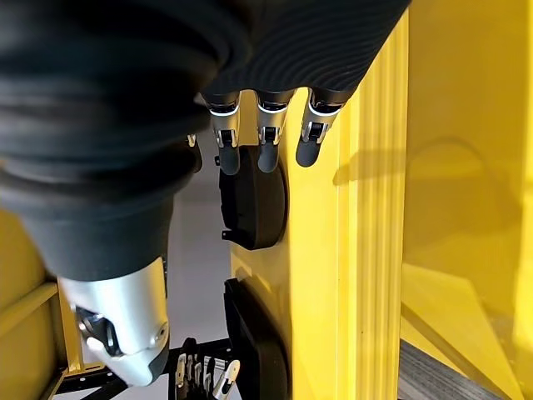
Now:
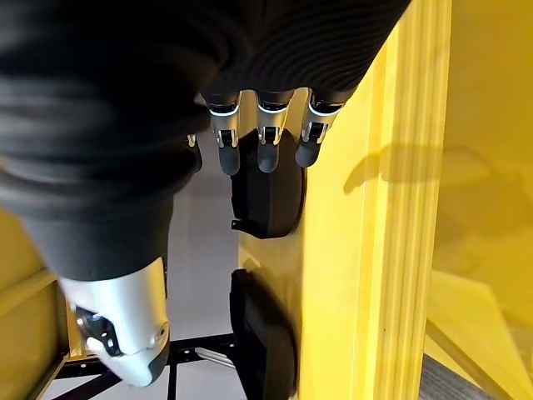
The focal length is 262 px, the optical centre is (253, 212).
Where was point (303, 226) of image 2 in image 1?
[288, 235]
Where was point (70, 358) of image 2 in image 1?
[69, 373]
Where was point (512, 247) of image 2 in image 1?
[487, 242]
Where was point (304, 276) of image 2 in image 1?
[292, 282]
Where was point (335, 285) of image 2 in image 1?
[319, 292]
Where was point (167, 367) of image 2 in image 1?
[166, 374]
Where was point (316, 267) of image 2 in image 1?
[301, 274]
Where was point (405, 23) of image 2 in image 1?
hidden
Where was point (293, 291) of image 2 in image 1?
[283, 296]
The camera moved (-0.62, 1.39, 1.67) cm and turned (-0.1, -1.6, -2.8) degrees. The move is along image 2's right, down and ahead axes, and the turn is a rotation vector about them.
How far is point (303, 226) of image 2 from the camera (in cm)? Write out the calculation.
Same point in image 1: (288, 235)
Lens distortion: small
Without the rotation = (288, 235) rotated by (0.1, 1.6, 2.8) degrees = (294, 237)
Disparity in y = 237 - 226 = 11 px
Pixels from centre = 237 - 212 = 25 px
Depth = (focal length * move down - pixels from centre * move ahead) / disparity = (262 * 1.39 - 25 * 1.67) / 11 = (364.18 - 41.75) / 11 = 322.43 / 11 = 29.3 cm
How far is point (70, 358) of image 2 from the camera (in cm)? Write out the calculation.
Same point in image 1: (69, 373)
Lens distortion: small
Without the rotation = (69, 373) rotated by (0.1, 1.6, 2.8) degrees = (72, 360)
Disparity in x = 72 - 70 = 2 px, too small to triangulate
Depth by eye: about 56.9 cm
